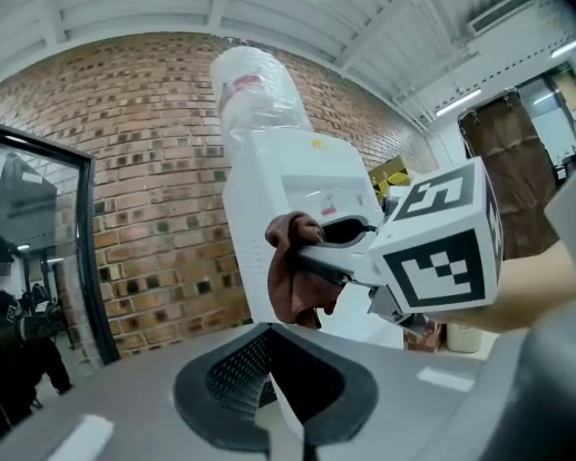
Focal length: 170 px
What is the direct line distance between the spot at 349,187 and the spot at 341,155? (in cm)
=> Roughly 7.4 cm
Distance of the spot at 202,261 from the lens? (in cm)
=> Roughly 53.7 cm
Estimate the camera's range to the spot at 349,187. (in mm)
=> Roughly 379 mm
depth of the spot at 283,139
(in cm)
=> Roughly 27.8 cm
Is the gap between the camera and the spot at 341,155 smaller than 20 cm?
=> No
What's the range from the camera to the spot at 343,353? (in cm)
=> Roughly 6.2 cm
